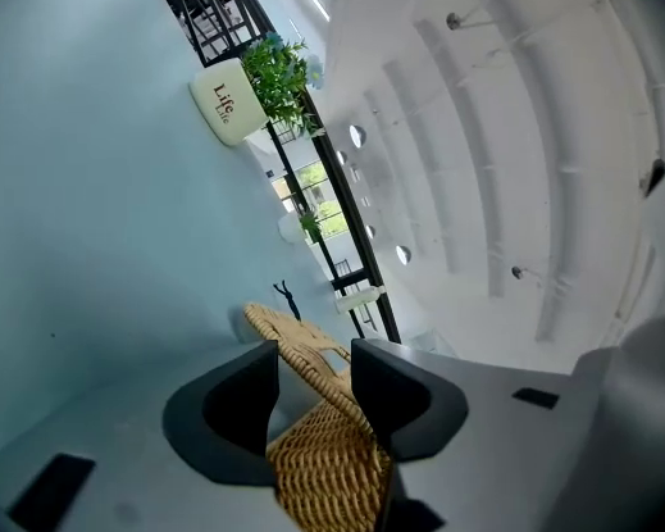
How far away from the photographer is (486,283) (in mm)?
3587

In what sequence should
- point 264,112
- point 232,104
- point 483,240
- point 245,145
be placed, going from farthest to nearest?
point 483,240 > point 245,145 > point 264,112 > point 232,104

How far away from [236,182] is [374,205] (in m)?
6.698

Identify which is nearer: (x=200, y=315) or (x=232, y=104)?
(x=200, y=315)

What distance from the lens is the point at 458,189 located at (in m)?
3.264

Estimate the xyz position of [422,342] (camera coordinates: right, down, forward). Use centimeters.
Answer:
(238.1, 205.7, 486.1)

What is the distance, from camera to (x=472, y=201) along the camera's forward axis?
3.081m

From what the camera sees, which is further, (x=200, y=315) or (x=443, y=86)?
(x=443, y=86)

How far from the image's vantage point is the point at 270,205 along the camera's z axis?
37.1 cm

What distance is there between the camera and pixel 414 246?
5.747 m

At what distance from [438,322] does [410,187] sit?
327.5 centimetres

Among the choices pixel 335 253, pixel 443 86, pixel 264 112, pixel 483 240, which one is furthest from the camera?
pixel 335 253

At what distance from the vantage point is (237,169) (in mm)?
251

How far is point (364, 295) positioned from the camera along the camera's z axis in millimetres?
797

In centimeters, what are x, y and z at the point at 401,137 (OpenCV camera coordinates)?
(166.0, -291.7, 384.2)

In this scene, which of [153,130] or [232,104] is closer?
[153,130]

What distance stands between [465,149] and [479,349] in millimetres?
3439

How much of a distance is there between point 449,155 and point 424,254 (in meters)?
2.971

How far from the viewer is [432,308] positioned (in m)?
4.300

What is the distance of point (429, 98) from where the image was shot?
2559 millimetres

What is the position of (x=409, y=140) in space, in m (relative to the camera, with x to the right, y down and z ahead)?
(1.775, -2.757, 3.706)

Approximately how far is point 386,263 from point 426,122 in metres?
4.465

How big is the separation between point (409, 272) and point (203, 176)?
6.078 m
